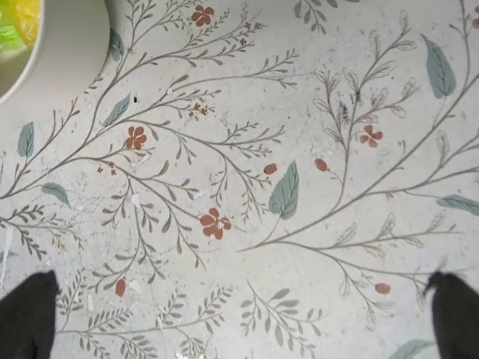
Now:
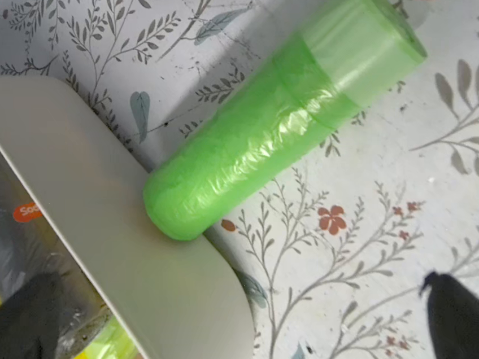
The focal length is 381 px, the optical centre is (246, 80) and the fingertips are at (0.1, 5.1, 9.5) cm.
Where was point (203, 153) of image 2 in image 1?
out of view
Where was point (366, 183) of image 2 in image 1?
[238, 1]
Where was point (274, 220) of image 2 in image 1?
[160, 1]
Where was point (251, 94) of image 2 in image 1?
out of view
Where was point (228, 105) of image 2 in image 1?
out of view
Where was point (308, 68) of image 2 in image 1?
out of view
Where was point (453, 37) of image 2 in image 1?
out of view
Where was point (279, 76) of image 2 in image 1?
out of view
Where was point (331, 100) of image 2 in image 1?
out of view
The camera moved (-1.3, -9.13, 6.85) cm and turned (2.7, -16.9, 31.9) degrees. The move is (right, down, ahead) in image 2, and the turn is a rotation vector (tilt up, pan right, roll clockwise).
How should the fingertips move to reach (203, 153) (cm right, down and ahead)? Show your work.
In image 1: out of view, so can't triangulate
Estimated depth ≈ 17.9 cm
Right of the camera ≈ -2.1 cm
Down from the camera ≈ 3.2 cm
From the fingertips = (right, down, depth) - fingertips = (-2.1, 3.2, 17.9) - (0.1, 5.1, 9.5) = (-2.2, -1.9, 8.4) cm
Between the fingers? no
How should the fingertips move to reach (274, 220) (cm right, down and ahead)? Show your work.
In image 1: (160, 1)
Lens distortion: small, but non-square pixels can throw off triangulation
Estimated depth ≈ 20.4 cm
Right of the camera ≈ 1.5 cm
Down from the camera ≈ 7.1 cm
From the fingertips = (right, down, depth) - fingertips = (1.5, 7.1, 20.4) - (0.1, 5.1, 9.5) = (1.4, 2.0, 10.9) cm
Between the fingers? no
